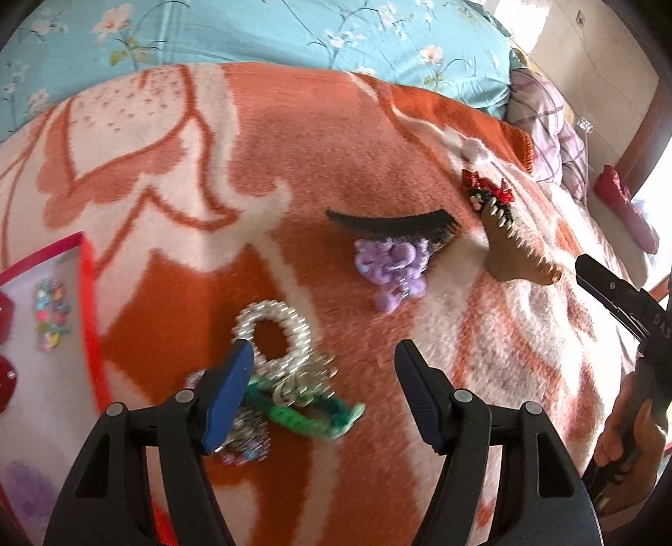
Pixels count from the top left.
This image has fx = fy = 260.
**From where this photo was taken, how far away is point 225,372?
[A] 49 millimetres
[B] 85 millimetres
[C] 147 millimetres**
B

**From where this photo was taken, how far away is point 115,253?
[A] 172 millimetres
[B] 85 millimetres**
A

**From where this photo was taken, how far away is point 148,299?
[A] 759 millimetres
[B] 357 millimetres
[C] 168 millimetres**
C

